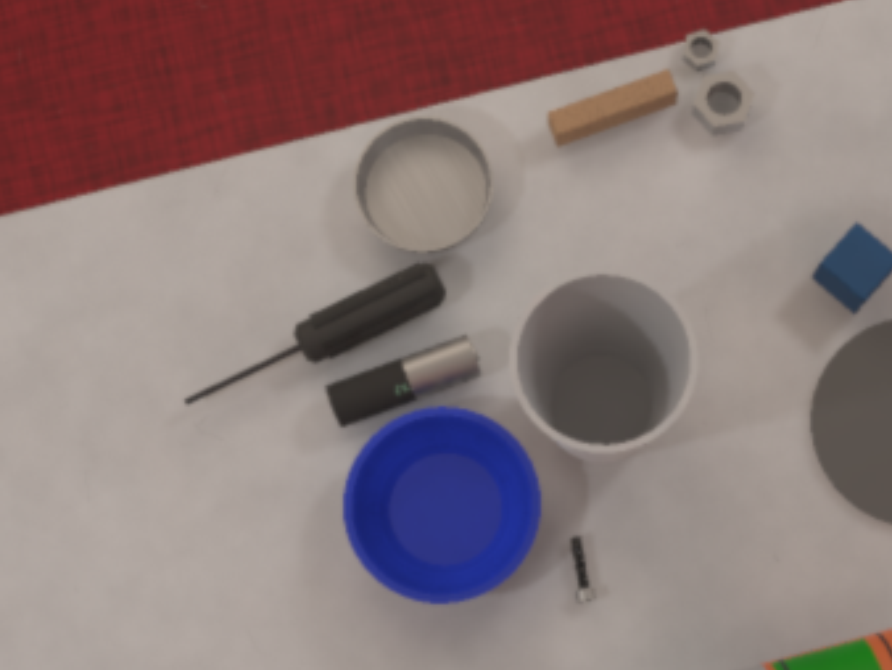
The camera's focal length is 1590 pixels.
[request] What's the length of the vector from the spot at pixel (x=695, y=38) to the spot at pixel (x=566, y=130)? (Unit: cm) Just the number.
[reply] 8.0
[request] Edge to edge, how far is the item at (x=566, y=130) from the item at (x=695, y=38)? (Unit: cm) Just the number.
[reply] 1.3
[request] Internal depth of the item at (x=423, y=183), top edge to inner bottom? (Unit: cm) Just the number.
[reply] 1.3
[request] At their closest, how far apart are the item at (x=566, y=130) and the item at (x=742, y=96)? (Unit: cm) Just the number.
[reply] 0.9
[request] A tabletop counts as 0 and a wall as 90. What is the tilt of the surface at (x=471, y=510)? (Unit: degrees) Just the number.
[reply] 0
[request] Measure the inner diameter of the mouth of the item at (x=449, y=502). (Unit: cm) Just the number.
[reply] 8.1
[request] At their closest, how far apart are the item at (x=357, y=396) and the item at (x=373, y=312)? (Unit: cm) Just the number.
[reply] 1.1
